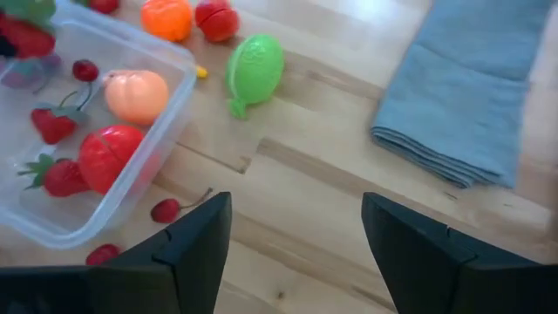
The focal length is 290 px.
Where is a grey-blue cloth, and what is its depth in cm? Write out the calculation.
Location: (446, 123)
Edge pixels: (398, 70), (524, 97)
Apparent span = sqrt((524 - 398)^2 + (97 - 70)^2) = 129 px
Actual span ≈ 12.3 cm
Distance from the camera = focal length * actual span / apparent span = 290 * 12.3 / 129 = 27.7 cm
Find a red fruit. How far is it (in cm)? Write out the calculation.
Location: (109, 145)
Edge pixels: (86, 179), (122, 126)
Apparent span = sqrt((122 - 86)^2 + (179 - 126)^2) = 64 px
Actual span ≈ 4.9 cm
Distance from the camera = focal length * actual span / apparent span = 290 * 4.9 / 64 = 22.2 cm
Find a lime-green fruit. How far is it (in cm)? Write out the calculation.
Location: (256, 62)
Edge pixels: (231, 111), (273, 38)
Apparent span = sqrt((273 - 231)^2 + (111 - 38)^2) = 84 px
Actual span ≈ 8.1 cm
Distance from the camera = focal length * actual span / apparent span = 290 * 8.1 / 84 = 28.0 cm
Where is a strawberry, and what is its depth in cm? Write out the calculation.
Location: (58, 177)
Edge pixels: (50, 196), (58, 160)
Apparent span = sqrt((58 - 50)^2 + (196 - 160)^2) = 37 px
Actual span ≈ 3.0 cm
Distance from the camera = focal length * actual span / apparent span = 290 * 3.0 / 37 = 23.5 cm
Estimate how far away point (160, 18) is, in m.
0.280
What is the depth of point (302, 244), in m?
0.245
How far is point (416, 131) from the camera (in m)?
0.261
